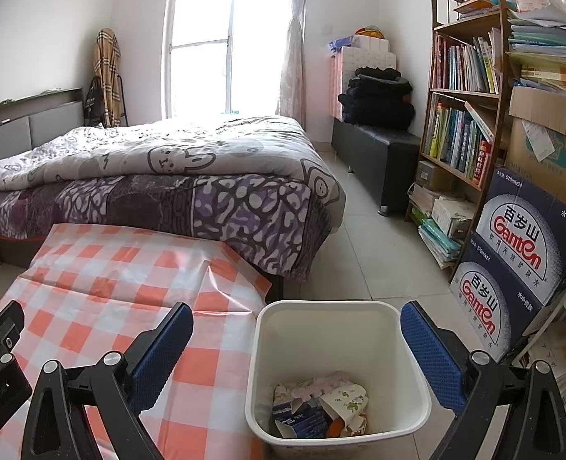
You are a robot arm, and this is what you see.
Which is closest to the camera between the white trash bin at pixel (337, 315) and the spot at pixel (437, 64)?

The white trash bin at pixel (337, 315).

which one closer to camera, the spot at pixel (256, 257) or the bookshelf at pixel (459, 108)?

The spot at pixel (256, 257).

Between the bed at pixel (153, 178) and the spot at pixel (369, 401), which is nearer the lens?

The spot at pixel (369, 401).

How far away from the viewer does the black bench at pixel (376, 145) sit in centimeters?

Roughly 119 cm.

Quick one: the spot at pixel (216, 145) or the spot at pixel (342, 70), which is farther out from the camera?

The spot at pixel (342, 70).

